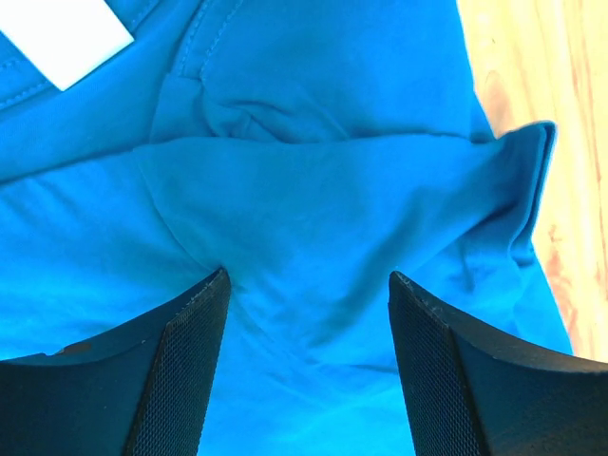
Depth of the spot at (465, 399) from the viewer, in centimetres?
Depth: 7.4 centimetres.
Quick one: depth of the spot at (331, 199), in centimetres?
Around 15.7 centimetres.
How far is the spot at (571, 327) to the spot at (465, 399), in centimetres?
I'd say 27.6 centimetres.
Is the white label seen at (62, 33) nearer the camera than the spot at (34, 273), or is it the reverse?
The white label seen at (62, 33) is nearer.
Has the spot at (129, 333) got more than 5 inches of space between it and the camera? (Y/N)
N
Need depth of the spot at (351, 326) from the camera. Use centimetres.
I'd estimate 18.4 centimetres.
